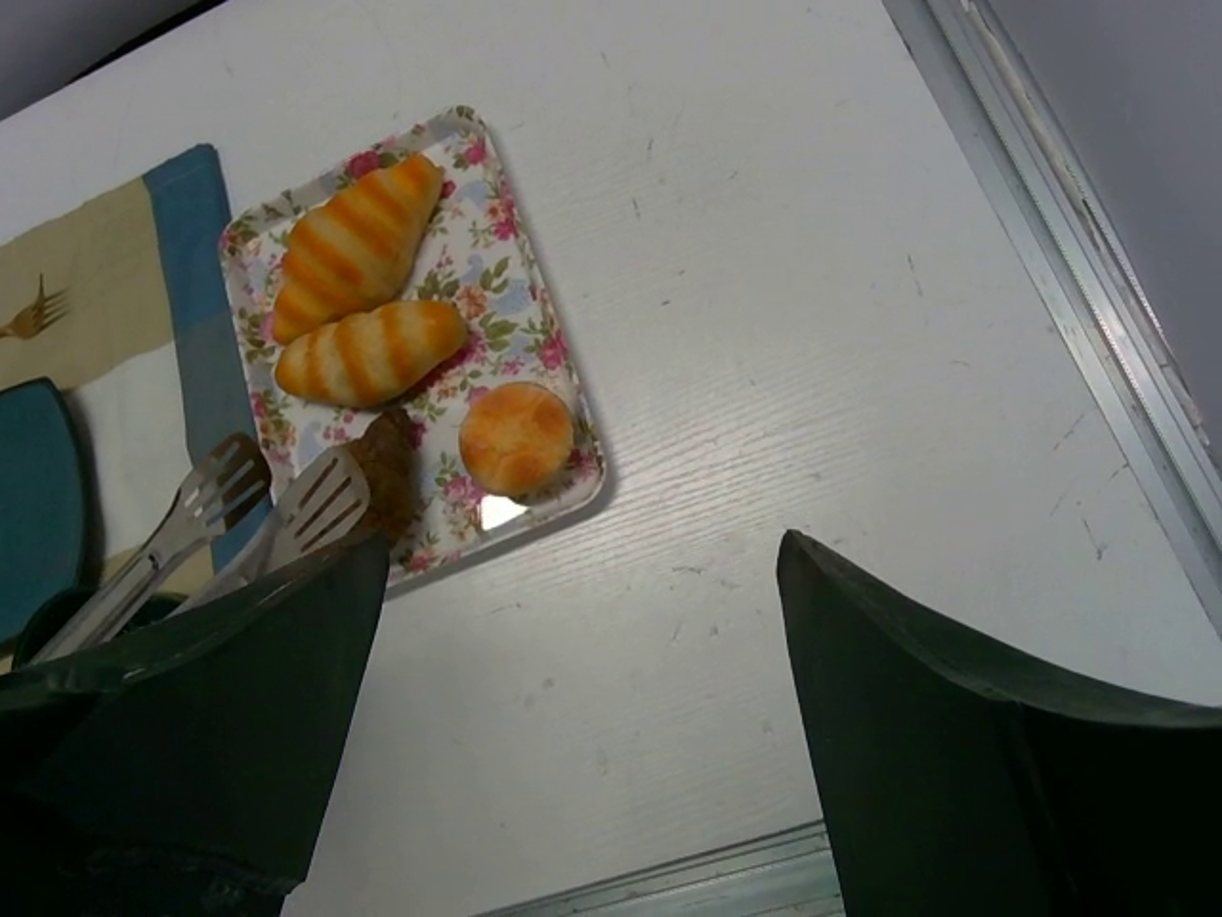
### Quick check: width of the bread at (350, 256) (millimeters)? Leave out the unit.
71

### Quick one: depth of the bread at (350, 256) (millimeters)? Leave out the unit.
466

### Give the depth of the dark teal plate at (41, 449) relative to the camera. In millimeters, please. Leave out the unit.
529

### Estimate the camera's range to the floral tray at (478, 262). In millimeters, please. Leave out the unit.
492

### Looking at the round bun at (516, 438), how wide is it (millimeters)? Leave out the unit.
64

